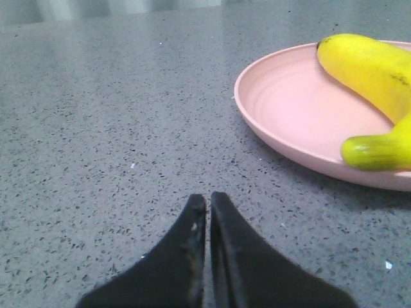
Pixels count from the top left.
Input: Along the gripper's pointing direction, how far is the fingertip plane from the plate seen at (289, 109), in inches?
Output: approx. 6.3 inches
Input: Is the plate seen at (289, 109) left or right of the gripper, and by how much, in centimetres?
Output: right by 7.2 centimetres
